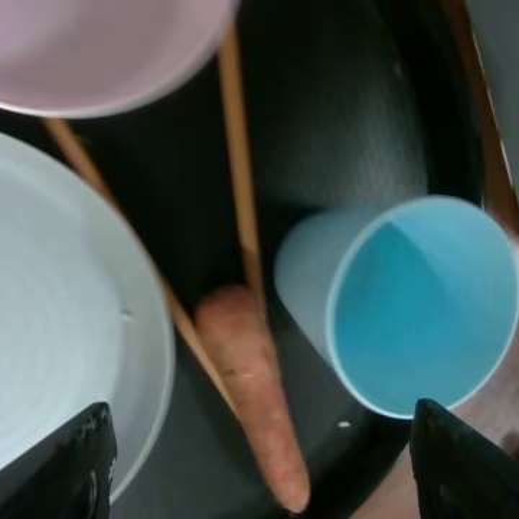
### In image pixel coordinates, with x growing rightward, does the light-blue cup located at column 398, row 276 have a larger x value than the wooden stick located at column 231, row 72? Answer in JSON.
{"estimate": "yes"}

### With x counting up from the image's left edge, would assigning the light-blue cup located at column 398, row 276's x to the wooden stick located at column 231, row 72 by mistake give an x that is too large or too small? Answer in JSON.
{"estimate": "too large"}

### Sliding a ruler held flat across the picture from its top edge downward, which of the wooden stick located at column 231, row 72 or the light-blue cup located at column 398, row 276 does the ruler reach first? Answer in JSON.
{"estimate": "the wooden stick"}

